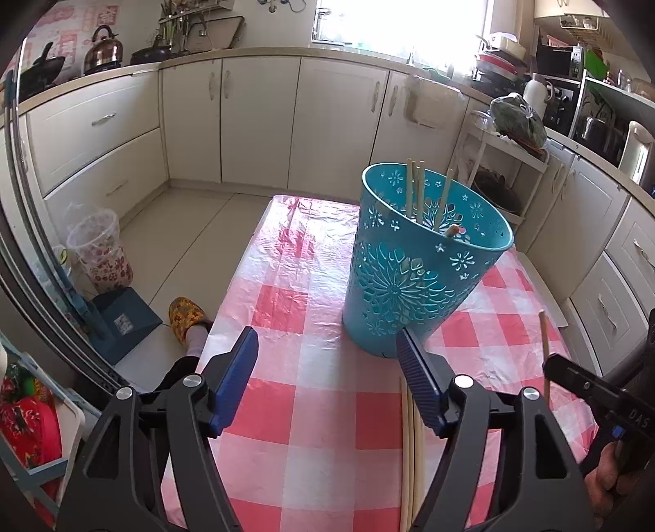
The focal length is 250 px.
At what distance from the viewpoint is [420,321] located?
18.8 centimetres

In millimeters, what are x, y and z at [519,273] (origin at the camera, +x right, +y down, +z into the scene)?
(378, 15, 386)

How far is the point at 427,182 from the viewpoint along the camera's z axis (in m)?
0.230

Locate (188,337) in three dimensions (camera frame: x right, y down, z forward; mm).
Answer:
(-346, 182, 553)

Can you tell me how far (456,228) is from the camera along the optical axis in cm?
12.5

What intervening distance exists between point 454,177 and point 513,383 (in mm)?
1008

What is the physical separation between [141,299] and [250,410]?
768mm

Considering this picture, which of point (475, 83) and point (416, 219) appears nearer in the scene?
point (416, 219)

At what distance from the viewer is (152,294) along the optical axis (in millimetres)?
738

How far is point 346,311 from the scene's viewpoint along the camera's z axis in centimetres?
25.2

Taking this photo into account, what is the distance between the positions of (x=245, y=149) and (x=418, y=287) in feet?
3.892

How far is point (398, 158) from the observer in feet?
3.404

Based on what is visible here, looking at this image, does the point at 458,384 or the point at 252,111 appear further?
the point at 252,111

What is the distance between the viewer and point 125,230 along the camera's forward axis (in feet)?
3.124

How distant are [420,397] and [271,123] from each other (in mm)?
1182

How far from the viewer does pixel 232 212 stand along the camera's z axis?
1150mm

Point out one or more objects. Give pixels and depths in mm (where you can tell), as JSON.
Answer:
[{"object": "held chopstick", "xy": [543, 340]}, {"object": "clear patterned bin", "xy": [102, 250]}, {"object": "teal cut-out basket", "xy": [414, 262], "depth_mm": 152}, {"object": "red-checked tablecloth", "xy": [311, 409], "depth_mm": 192}]
